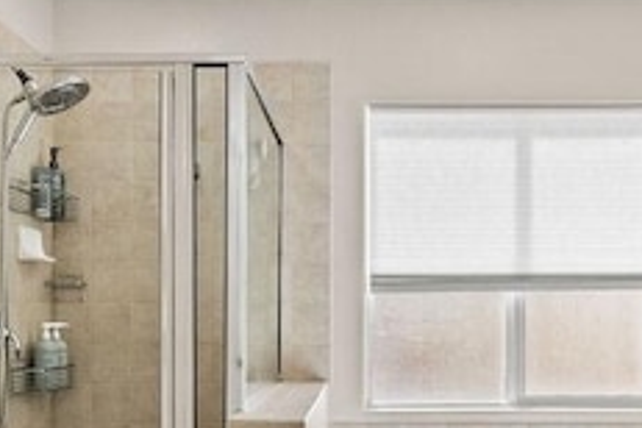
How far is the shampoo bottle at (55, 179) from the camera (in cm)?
240.6
